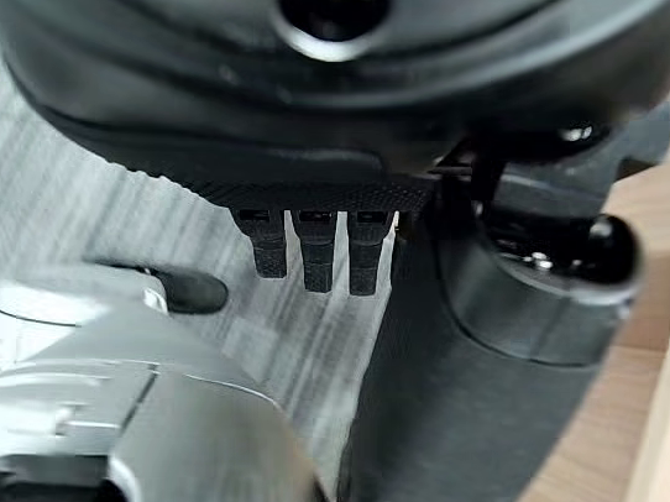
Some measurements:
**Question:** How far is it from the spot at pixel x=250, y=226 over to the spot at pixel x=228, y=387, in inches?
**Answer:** 2.3

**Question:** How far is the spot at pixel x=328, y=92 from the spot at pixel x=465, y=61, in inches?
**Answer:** 0.7

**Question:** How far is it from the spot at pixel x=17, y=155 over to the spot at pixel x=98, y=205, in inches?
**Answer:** 4.2

